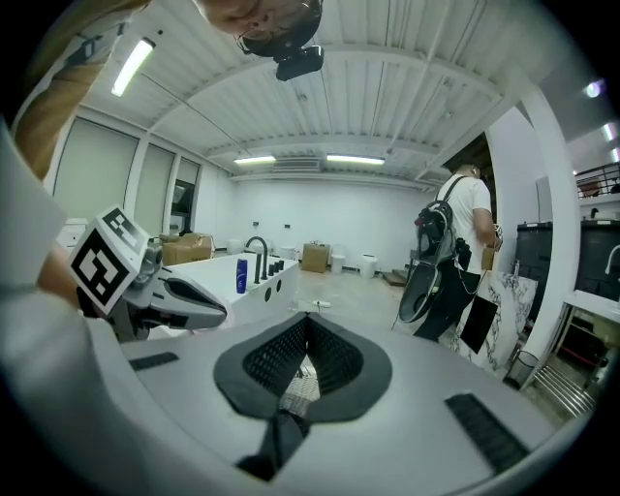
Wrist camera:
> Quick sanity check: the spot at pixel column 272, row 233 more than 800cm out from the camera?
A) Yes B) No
B)
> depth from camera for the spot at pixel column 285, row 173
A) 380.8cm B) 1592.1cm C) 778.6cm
A)
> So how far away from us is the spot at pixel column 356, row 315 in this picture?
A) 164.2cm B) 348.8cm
A)
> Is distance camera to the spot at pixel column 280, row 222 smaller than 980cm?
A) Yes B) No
A)
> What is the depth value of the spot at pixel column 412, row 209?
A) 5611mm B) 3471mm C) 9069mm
B)
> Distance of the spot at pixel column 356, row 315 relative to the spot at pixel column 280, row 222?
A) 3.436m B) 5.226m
A)
